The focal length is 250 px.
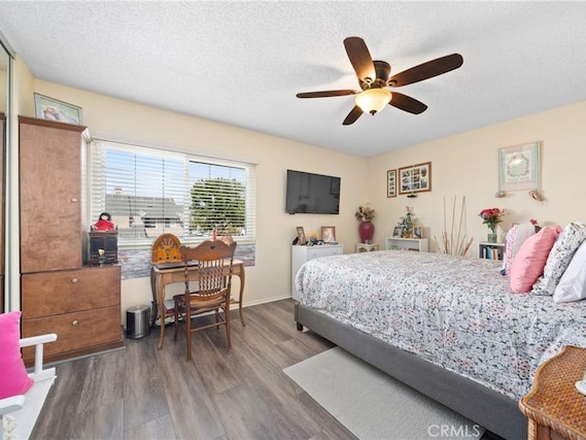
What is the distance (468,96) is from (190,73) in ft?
9.01

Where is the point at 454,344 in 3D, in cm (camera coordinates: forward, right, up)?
(142, 95, -73)

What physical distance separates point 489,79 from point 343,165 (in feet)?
8.79

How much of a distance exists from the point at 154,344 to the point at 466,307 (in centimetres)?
266

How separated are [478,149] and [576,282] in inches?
113

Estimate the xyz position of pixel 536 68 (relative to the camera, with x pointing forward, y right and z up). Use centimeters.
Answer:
(201, 206, 128)

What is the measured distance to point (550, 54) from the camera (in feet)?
6.00

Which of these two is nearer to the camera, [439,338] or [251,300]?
[439,338]

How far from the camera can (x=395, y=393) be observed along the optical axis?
172cm

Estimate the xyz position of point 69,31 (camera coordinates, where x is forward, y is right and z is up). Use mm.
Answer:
(1852, -1560, 1324)

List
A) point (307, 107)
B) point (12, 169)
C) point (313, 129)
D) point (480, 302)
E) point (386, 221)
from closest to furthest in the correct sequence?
point (480, 302)
point (12, 169)
point (307, 107)
point (313, 129)
point (386, 221)

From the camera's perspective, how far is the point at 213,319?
3080mm

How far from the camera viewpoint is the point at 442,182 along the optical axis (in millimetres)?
3807

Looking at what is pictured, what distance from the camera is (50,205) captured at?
2.19 metres

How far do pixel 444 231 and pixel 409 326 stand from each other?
2684 millimetres

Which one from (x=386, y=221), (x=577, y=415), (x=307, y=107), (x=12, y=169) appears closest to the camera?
(x=577, y=415)

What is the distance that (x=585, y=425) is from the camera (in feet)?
2.04

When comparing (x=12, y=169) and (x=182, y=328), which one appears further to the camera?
(x=182, y=328)

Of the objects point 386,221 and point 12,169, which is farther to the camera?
point 386,221

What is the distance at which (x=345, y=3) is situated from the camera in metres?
1.50

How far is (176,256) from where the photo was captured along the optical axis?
307 centimetres

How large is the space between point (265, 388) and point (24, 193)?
2405 millimetres

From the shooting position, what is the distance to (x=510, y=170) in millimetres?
3076
